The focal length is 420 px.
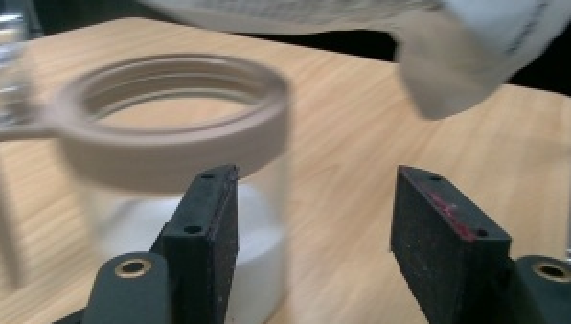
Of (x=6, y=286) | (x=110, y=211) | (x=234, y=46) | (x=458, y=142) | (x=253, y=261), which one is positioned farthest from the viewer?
(x=234, y=46)

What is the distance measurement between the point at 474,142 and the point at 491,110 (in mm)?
71

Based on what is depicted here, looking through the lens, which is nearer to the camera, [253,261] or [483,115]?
[253,261]

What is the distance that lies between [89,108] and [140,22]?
0.522 metres

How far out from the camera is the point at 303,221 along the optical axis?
0.741 ft

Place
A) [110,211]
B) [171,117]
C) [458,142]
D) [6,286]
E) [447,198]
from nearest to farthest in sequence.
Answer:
1. [447,198]
2. [110,211]
3. [6,286]
4. [458,142]
5. [171,117]

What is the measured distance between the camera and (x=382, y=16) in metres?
0.126

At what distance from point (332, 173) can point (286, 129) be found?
0.136 meters

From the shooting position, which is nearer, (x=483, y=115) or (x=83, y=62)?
(x=483, y=115)

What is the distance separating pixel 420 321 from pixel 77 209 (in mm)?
188

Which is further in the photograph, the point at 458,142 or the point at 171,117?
the point at 171,117

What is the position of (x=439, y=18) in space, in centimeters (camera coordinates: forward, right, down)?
(12.8, 4.6, -4.3)

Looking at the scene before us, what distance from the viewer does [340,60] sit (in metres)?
0.467

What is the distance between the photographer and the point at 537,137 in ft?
1.038

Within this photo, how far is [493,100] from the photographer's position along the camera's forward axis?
375mm

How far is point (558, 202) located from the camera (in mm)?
245

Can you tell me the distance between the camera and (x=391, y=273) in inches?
7.64

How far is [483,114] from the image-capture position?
1.150 feet

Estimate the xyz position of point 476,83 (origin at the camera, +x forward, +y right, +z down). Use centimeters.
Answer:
(14.7, 6.7, -2.7)

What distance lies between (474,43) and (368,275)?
11.0cm

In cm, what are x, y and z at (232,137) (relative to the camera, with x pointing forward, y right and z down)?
(11.4, -1.5, -0.7)

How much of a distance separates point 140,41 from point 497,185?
1.453 feet

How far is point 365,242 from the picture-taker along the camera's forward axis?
0.213m
